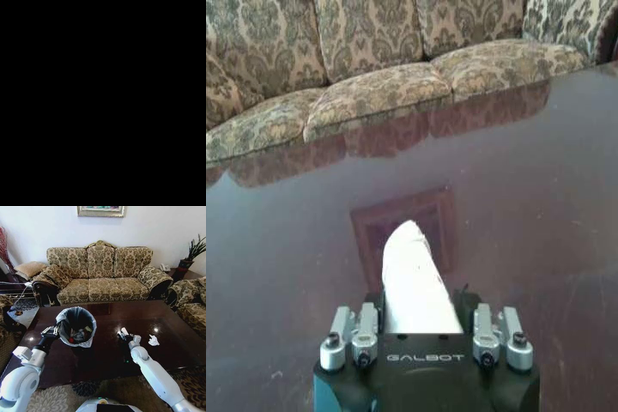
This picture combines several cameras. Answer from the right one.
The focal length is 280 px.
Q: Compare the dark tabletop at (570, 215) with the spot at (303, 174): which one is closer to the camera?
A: dark tabletop at (570, 215)
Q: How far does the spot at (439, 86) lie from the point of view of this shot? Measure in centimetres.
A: 104.3
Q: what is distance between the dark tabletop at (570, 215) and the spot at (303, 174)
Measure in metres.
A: 0.473
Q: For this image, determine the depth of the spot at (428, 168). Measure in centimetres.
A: 48.4
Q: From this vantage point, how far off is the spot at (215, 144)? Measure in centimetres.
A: 103.9
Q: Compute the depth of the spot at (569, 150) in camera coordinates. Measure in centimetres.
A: 45.1
